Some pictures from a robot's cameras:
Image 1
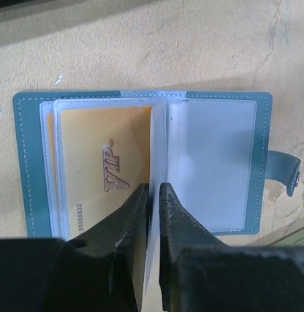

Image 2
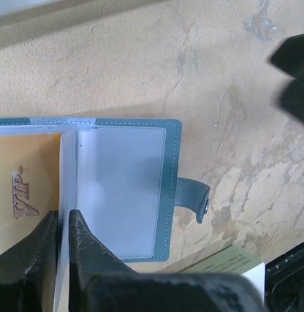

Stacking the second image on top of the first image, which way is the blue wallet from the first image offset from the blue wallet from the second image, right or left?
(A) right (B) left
A
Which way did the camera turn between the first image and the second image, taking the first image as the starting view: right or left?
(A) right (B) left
A
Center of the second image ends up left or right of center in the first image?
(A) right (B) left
A
